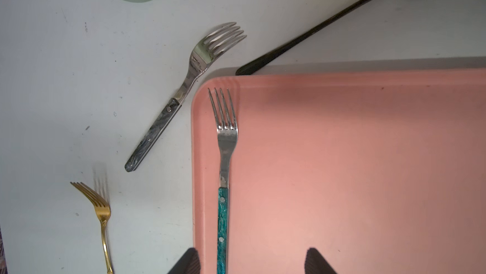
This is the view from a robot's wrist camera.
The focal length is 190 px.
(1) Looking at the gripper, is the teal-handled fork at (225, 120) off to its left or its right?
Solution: left
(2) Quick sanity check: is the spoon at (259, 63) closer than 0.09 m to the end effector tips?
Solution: no
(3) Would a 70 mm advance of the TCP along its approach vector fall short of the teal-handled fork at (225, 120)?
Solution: yes
